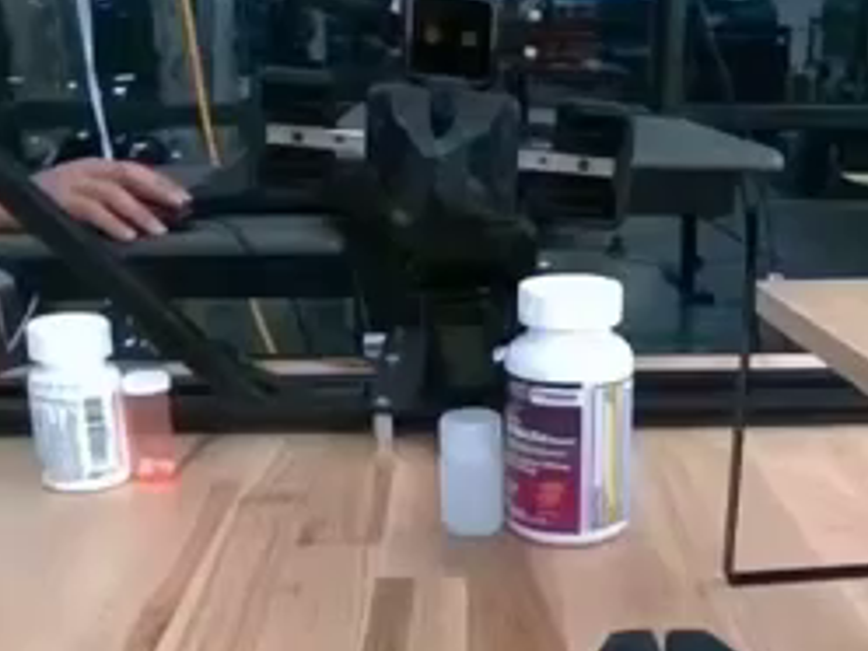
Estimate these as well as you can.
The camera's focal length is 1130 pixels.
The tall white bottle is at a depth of 56.1 cm.
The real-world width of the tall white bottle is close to 6.4 cm.
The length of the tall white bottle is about 13.7 cm.
